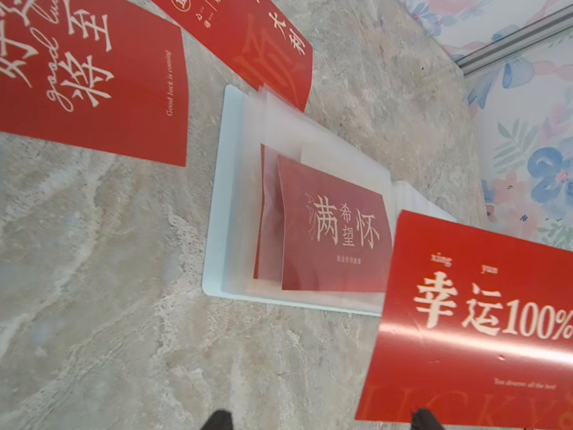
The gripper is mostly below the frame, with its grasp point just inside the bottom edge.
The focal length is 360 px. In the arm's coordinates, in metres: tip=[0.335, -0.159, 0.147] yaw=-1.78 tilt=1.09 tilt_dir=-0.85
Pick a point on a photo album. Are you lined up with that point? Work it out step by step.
Photo album: pixel (219, 225)
Where the gripper would land if lowered straight down: (122, 387)
Gap right in the image ~ 0.045 m
Gap up in the image ~ 0.089 m
Image right, in the arm's axes = (cos(yaw), sin(yaw)) = (cos(-1.78), sin(-1.78)) = (-0.208, -0.978)
Image up, in the arm's axes = (-sin(yaw), cos(yaw)) = (0.978, -0.208)
Move = gap right * image right + gap up * image up = 0.045 * (-0.208, -0.978) + 0.089 * (0.978, -0.208) = (0.078, -0.063) m
Goal = tip + move = (0.335, -0.159) + (0.078, -0.063) = (0.413, -0.222) m
Distance to move = sqrt(0.078**2 + (-0.063)**2) = 0.100 m
Lined up (within 0.02 m)? 0.100 >= 0.02, so no
